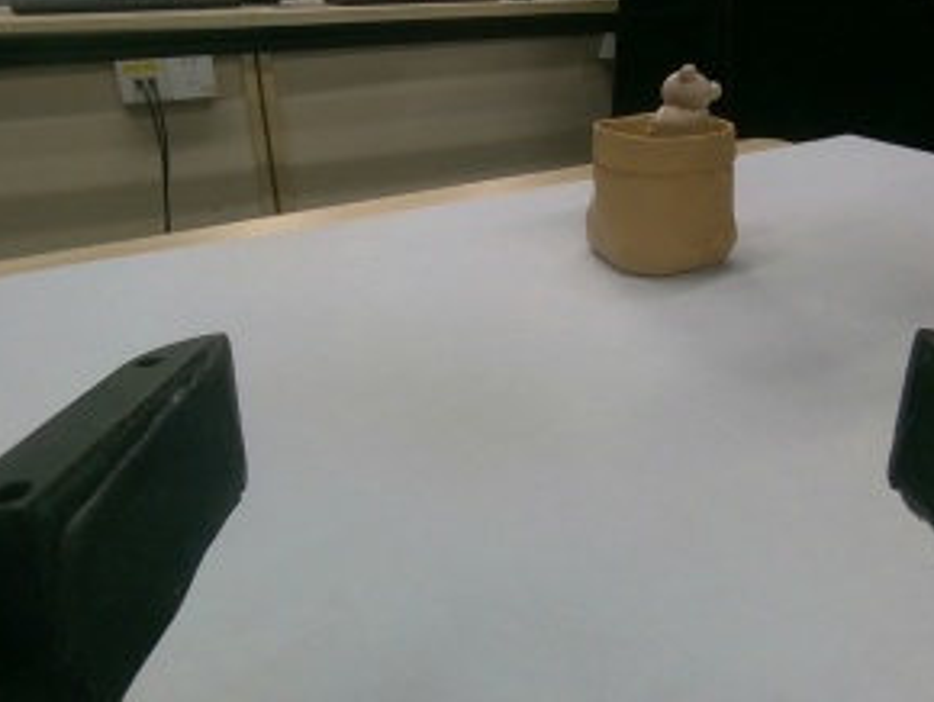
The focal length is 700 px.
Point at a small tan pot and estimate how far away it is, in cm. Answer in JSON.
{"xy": [658, 191], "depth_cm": 36.7}
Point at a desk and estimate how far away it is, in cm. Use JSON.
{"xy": [410, 117], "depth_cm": 158.4}
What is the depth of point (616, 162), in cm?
37.2
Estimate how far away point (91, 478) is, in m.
0.064
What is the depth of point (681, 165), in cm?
36.1
